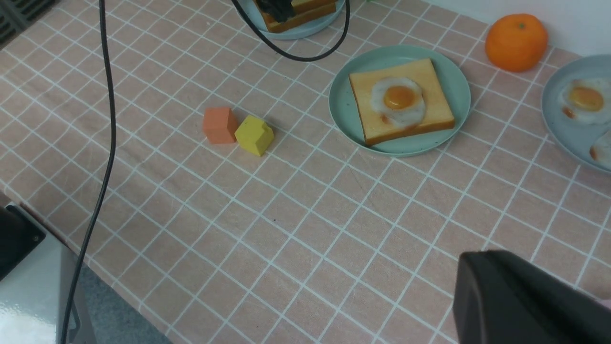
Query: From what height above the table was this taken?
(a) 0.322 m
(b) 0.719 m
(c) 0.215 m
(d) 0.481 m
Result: d
